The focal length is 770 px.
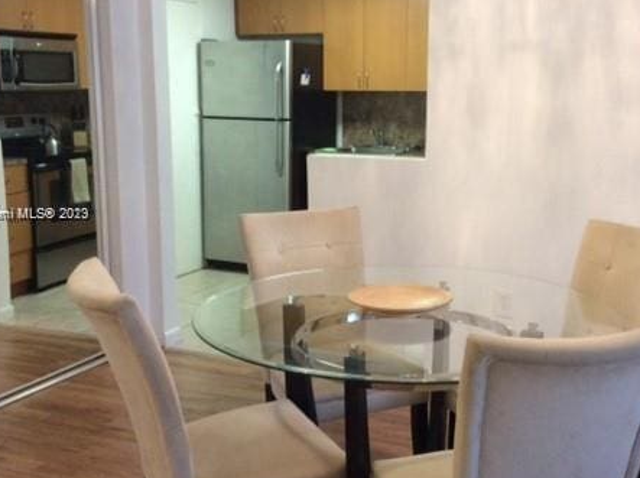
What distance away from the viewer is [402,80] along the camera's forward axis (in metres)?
5.16

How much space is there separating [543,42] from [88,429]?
8.08ft

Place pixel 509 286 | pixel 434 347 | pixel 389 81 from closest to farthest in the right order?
pixel 434 347 → pixel 509 286 → pixel 389 81

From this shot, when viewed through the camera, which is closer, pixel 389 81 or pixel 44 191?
pixel 44 191

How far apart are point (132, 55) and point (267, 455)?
262 cm

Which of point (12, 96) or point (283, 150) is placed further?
point (283, 150)

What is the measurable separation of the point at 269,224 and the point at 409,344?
0.93 metres

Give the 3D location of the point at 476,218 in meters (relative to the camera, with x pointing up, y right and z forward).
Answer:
(0.09, 0.70, 3.41)

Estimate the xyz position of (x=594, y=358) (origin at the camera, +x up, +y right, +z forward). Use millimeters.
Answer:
(-209, 478, 1331)

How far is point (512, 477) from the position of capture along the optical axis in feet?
4.82

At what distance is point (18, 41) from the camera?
3.52 meters

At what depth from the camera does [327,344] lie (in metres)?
2.09

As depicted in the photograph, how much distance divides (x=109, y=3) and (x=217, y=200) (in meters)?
2.05

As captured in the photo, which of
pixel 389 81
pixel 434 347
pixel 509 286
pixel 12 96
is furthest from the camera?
pixel 389 81

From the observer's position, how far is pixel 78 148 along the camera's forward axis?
3885 millimetres

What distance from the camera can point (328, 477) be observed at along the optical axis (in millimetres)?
1934

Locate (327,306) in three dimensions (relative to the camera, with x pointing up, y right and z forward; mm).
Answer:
(-213, 23, 2437)

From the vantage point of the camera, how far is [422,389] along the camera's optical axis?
5.93 ft

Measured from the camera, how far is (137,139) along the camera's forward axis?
4.07 m

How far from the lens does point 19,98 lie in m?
3.52

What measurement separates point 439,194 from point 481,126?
0.36 m

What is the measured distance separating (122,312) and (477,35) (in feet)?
7.26

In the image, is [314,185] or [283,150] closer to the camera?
[314,185]
